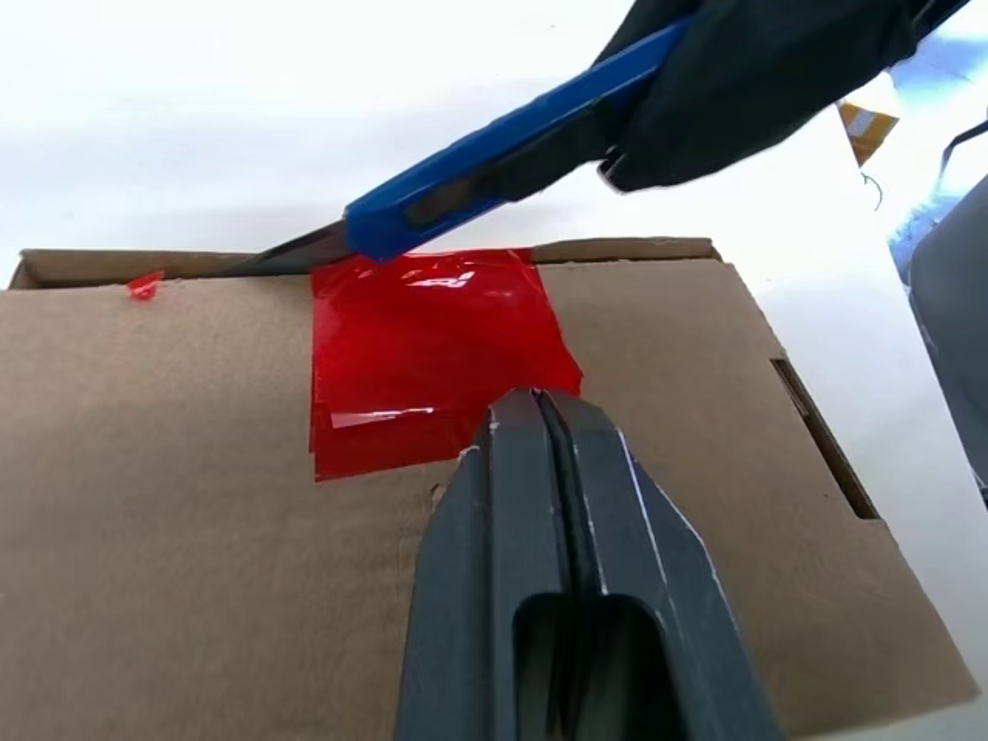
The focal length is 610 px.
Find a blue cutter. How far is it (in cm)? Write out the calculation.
Position in the image: (443, 192)
Edges: (455, 142), (492, 209)
Span in pixels = sqrt((492 - 455)^2 + (209 - 142)^2) = 77 px
Real span ≈ 1.4 cm
Distance = focal length * real span / span in pixels = 610 * 1.4 / 77 = 11.1 cm
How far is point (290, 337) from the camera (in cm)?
11.5
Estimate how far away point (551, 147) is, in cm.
10.5
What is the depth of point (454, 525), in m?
0.065
